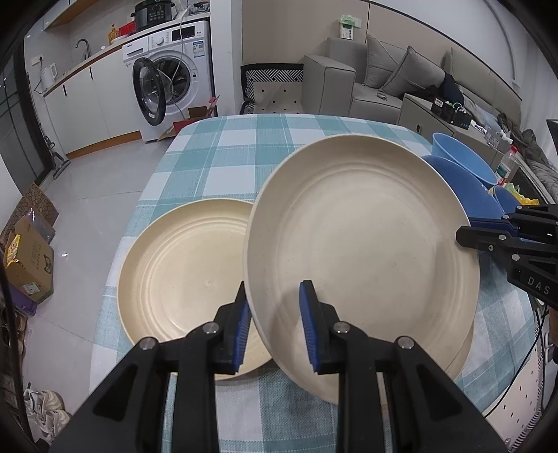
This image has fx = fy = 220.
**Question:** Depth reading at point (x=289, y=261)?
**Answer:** 13.7 cm.

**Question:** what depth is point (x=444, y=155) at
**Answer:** 26.6 cm.

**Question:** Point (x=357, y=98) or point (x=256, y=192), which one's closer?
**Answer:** Point (x=256, y=192).

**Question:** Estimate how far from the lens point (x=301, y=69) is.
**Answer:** 143.3 cm.

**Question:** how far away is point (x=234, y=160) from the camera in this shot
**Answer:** 35.6 cm.

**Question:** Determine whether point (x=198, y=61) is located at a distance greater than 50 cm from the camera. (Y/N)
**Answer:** Y.

